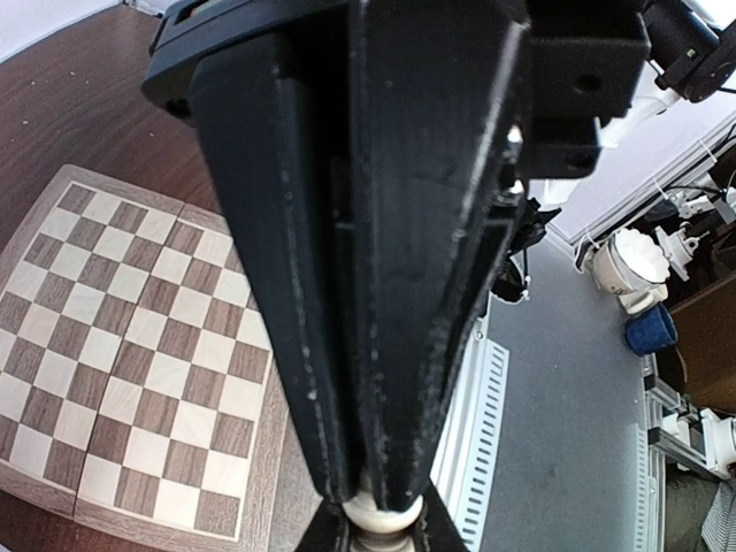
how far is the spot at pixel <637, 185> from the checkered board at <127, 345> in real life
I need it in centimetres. Roughly 76.0 centimeters.
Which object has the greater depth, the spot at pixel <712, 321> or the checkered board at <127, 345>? The spot at pixel <712, 321>.
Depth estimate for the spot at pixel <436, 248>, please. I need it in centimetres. Roughly 4.5 centimeters.
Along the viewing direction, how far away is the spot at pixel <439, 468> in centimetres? Roughly 35.2 centimeters.
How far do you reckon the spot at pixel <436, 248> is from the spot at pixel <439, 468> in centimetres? Roughly 36.2 centimeters.
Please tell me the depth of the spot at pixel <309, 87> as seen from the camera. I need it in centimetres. Roughly 5.5 centimeters.
